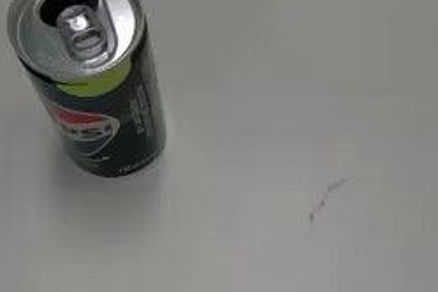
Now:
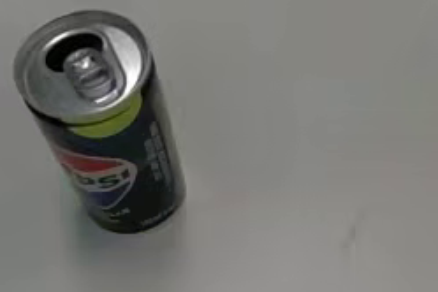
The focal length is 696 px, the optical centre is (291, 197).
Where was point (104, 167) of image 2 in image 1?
[88, 121]
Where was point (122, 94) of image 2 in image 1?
[112, 57]
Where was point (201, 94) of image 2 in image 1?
[192, 43]
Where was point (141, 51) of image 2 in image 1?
[135, 15]
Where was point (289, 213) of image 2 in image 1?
[263, 176]
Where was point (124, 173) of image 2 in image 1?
[106, 126]
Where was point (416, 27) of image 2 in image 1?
[412, 0]
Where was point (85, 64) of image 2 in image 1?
[78, 22]
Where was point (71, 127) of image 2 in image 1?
[60, 85]
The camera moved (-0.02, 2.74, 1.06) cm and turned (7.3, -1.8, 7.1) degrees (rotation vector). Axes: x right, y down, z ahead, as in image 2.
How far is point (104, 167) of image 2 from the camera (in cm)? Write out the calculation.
Same point in image 1: (88, 121)
Lens distortion: small
With the camera's turn undone = (88, 121) rotated by (-7.3, 1.8, -7.1) degrees = (110, 234)
Parallax in y = 234 - 167 = 67 px
Pixels from centre = 234 - 197 = 37 px
Depth = (focal length * move down - pixels from centre * move ahead) / parallax = (696 * 2.74 - 37 * 1.06) / 67 = (1907.04 - 39.22) / 67 = 1867.82 / 67 = 27.9 cm
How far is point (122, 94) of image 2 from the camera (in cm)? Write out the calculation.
Same point in image 1: (112, 57)
Lens distortion: small
With the camera's turn undone = (112, 57) rotated by (-7.3, 1.8, -7.1) degrees = (128, 169)
Parallax in y = 169 - 94 = 75 px
Pixels from centre = 169 - 197 = -28 px
Depth = (focal length * move down - pixels from centre * move ahead) / parallax = (696 * 2.74 - (-28) * 1.06) / 75 = (1907.04 - (-29.68)) / 75 = 1936.72 / 75 = 25.8 cm
